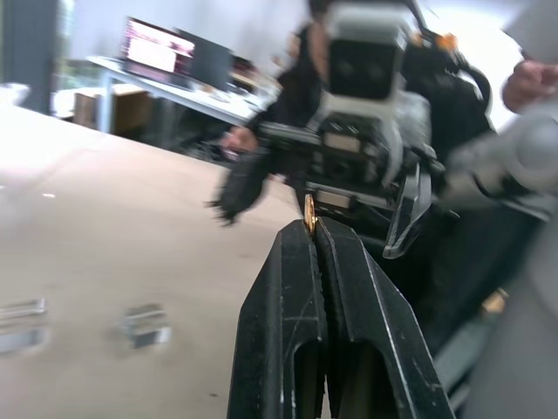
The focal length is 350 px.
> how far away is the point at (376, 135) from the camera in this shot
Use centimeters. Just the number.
18.9
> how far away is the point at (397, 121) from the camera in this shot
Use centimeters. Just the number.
20.0
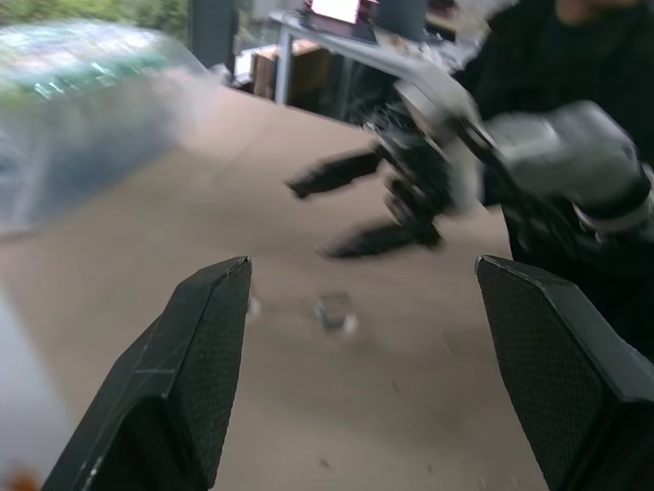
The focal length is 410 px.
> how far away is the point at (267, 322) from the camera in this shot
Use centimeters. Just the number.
33.9
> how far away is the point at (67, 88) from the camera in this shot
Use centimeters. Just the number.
38.0
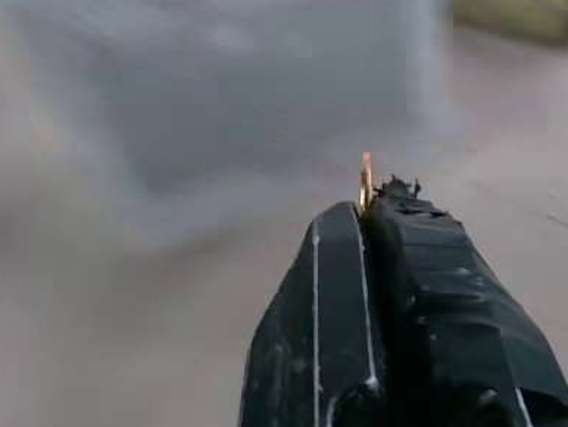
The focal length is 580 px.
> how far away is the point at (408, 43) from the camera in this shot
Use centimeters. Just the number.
24.0
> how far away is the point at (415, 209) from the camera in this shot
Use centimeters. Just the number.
8.1
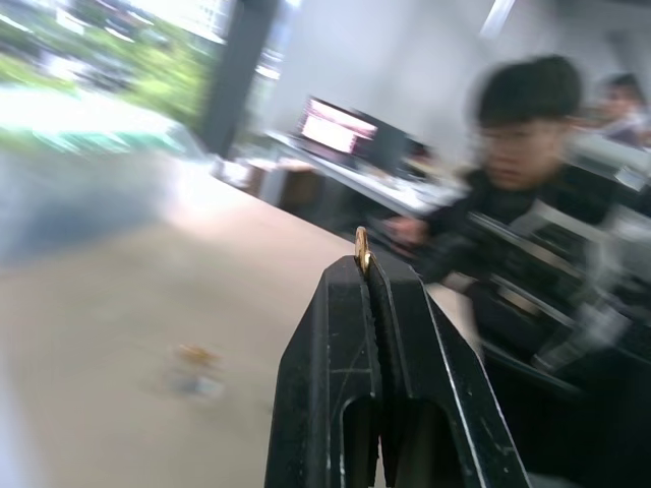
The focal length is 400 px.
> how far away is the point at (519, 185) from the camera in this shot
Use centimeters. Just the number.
85.2
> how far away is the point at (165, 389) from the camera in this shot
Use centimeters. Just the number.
30.4
